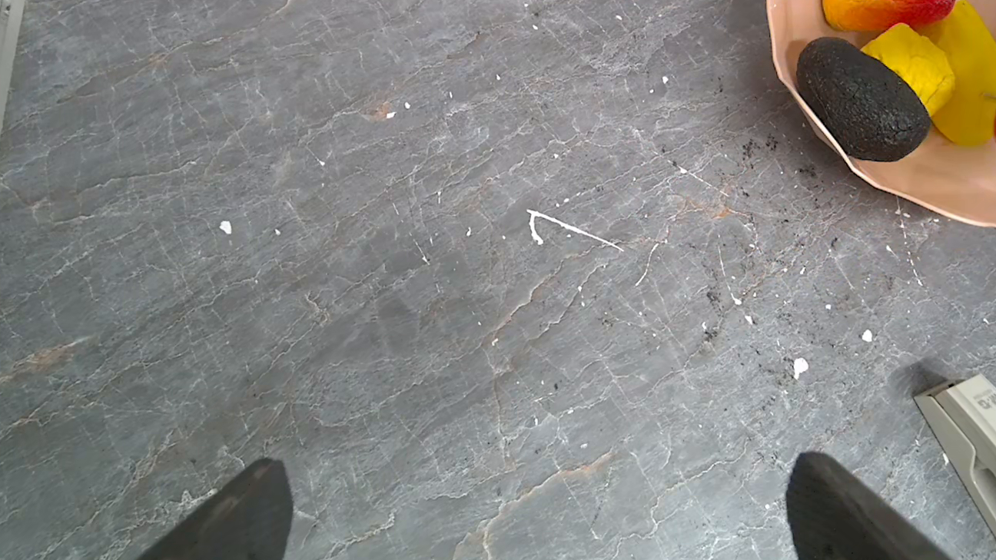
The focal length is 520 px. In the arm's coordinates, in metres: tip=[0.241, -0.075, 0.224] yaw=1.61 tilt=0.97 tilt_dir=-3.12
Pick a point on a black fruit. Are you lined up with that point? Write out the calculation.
Black fruit: pixel (861, 101)
Spot straight below the gripper: (525, 506)
Error right in the picture: about 0.212 m
Error up in the picture: about 0.212 m
Picture right, in the arm's axes = (cos(yaw), sin(yaw)) = (cos(1.61), sin(1.61)) = (-0.039, 0.999)
Picture up, in the arm's axes = (-sin(yaw), cos(yaw)) = (-0.999, -0.039)
Move = error right * picture right + error up * picture up = 0.212 * (-0.039, 0.999) + 0.212 * (-0.999, -0.039) = (-0.220, 0.204) m
Target = tip + move = (0.241, -0.075) + (-0.220, 0.204) = (0.021, 0.129) m
Length of the move = sqrt((-0.220)^2 + 0.204^2) = 0.300 m
Lined up (within 0.02 m)? 0.300 >= 0.02, so no
